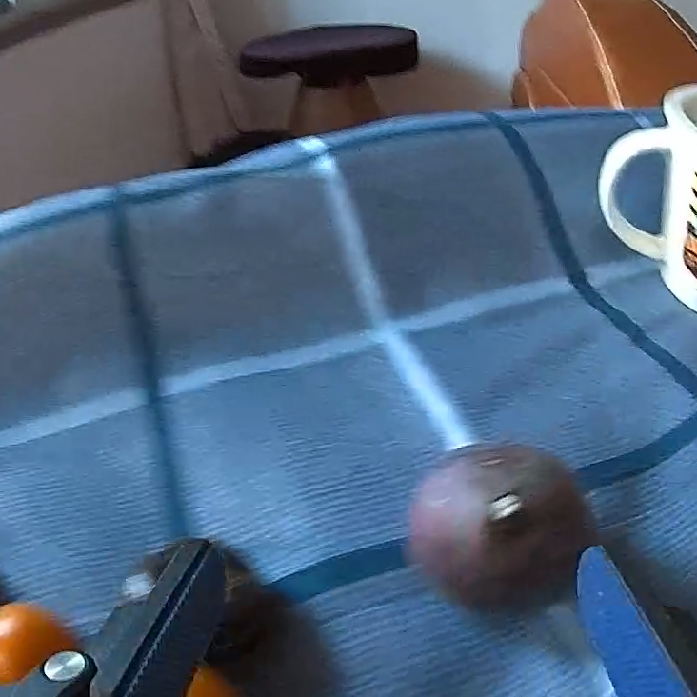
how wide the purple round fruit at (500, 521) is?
49 mm

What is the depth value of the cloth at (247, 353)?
244 mm

